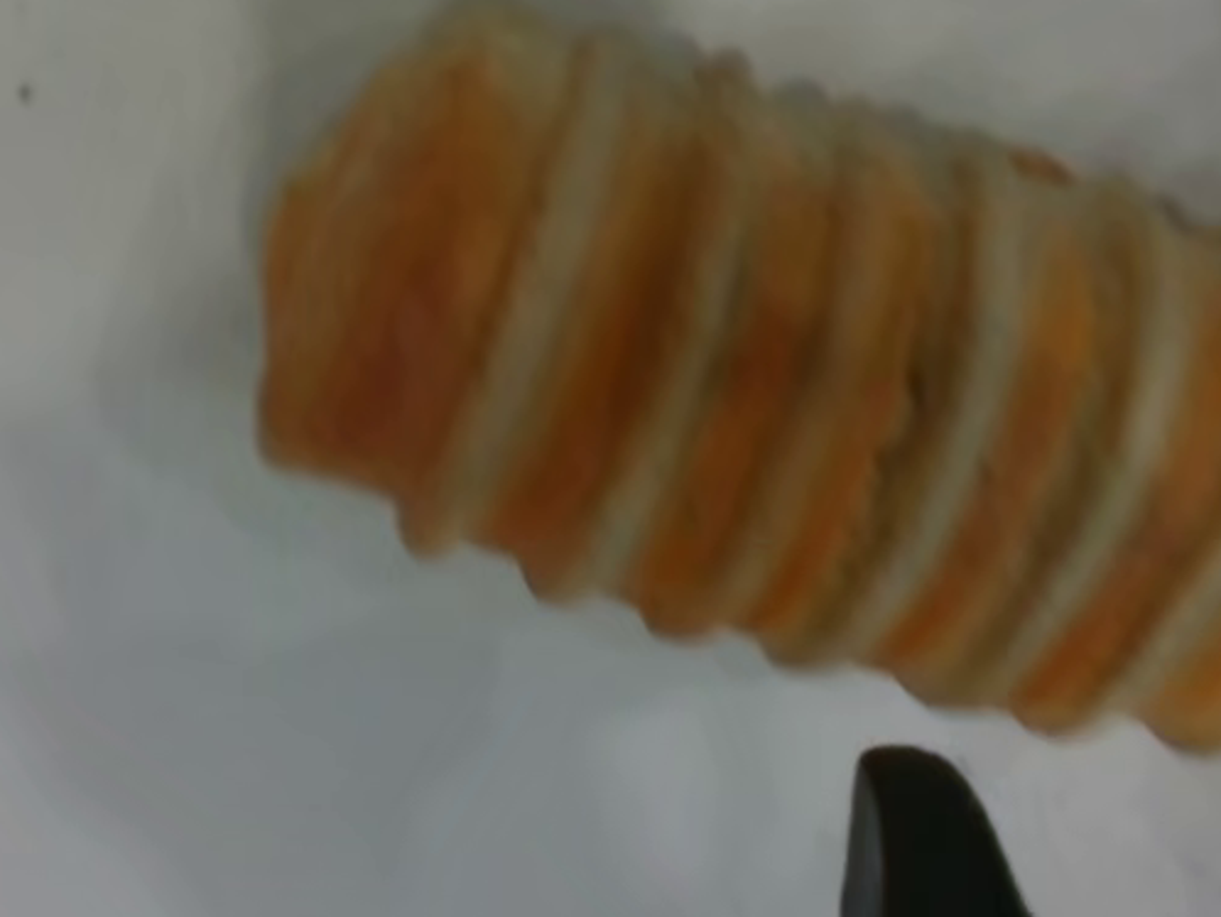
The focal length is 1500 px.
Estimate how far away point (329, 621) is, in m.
0.21
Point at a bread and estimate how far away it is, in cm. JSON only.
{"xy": [810, 403], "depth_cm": 16.0}
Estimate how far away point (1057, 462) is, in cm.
16.6
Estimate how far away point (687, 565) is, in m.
0.17
